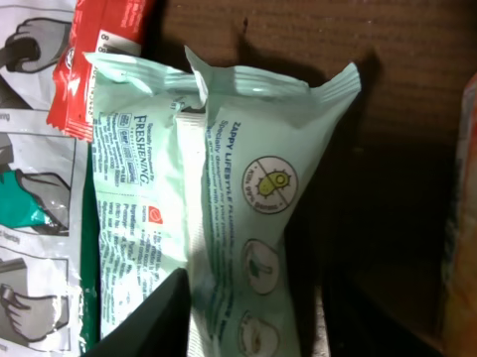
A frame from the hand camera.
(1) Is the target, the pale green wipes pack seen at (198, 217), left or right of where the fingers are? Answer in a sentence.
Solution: With the gripper as reference, the pale green wipes pack seen at (198, 217) sits to the left.
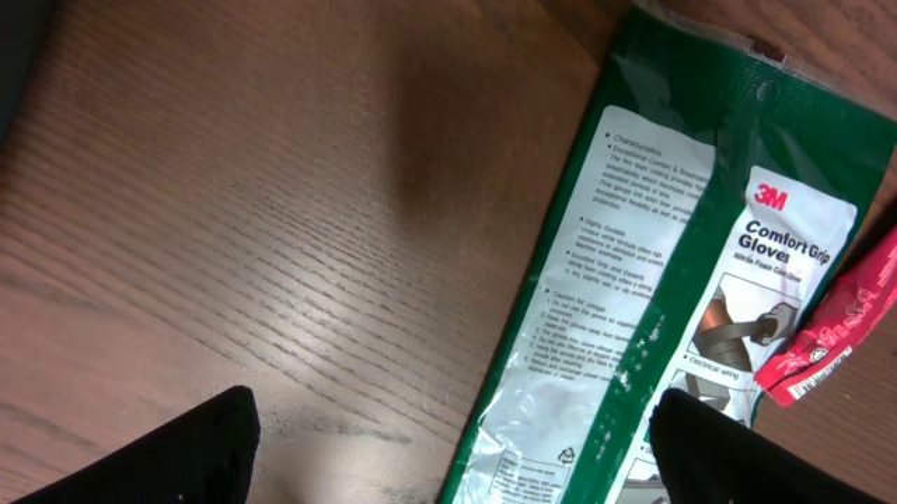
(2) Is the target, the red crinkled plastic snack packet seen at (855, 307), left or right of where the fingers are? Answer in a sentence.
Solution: With the gripper as reference, the red crinkled plastic snack packet seen at (855, 307) sits to the right.
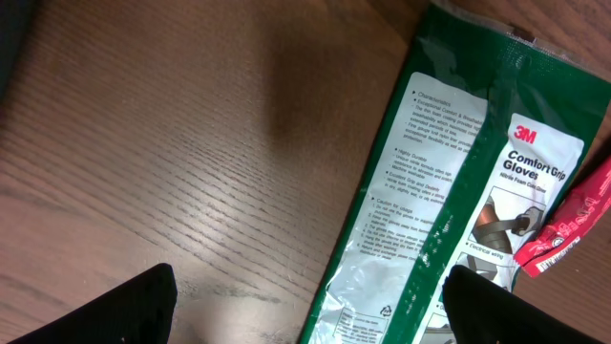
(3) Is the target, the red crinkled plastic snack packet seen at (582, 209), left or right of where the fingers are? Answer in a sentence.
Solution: With the gripper as reference, the red crinkled plastic snack packet seen at (582, 209) sits to the right.
